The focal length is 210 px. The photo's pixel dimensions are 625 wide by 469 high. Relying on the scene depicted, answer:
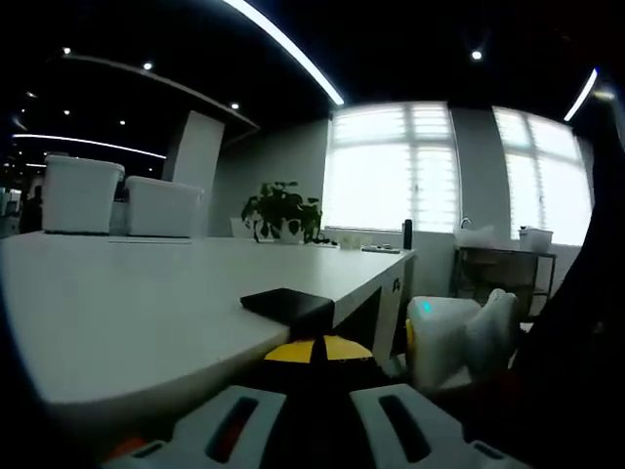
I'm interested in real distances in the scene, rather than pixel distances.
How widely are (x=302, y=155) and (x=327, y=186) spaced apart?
0.69 m

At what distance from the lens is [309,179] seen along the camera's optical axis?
282.7cm

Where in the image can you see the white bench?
(127, 302)

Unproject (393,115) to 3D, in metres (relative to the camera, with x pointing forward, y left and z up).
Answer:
(2.290, -1.000, 1.648)

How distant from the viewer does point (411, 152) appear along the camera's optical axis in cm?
218.3

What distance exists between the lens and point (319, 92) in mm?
2738

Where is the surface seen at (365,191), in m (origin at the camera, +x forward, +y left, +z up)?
(2.455, -0.578, 0.570)

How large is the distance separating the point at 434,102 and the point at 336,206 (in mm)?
2039

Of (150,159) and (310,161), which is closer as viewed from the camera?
(310,161)

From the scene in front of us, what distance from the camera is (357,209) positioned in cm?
249.4

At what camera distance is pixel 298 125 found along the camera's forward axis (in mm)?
2991

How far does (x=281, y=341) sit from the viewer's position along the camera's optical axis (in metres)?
0.10

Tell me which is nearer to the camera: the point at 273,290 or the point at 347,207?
the point at 273,290

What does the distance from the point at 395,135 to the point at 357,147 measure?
0.54m

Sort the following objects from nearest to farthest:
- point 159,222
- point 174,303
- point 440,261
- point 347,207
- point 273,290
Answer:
point 174,303 → point 273,290 → point 159,222 → point 440,261 → point 347,207

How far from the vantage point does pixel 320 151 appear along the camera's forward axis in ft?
9.05

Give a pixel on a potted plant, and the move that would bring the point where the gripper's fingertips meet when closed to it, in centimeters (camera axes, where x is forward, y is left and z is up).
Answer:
[281, 209], offset (86.6, 17.9, 19.0)

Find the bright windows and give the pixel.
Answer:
[391, 166]

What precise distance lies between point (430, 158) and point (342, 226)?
1.41 metres

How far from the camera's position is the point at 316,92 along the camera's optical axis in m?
2.75
